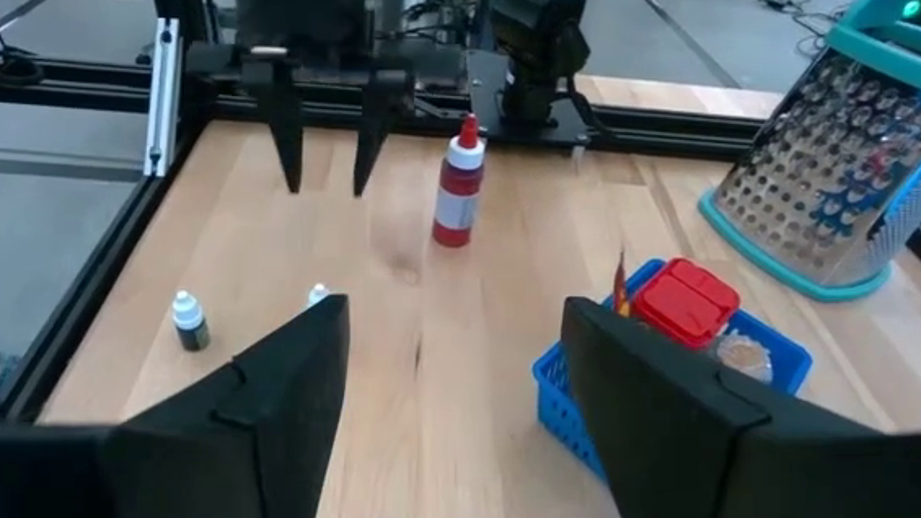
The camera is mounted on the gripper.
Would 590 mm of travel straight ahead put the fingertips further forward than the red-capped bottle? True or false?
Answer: True
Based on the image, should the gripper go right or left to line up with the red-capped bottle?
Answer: Right
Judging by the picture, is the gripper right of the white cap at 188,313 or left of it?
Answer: Right
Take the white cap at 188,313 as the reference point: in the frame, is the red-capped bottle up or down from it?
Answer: Up
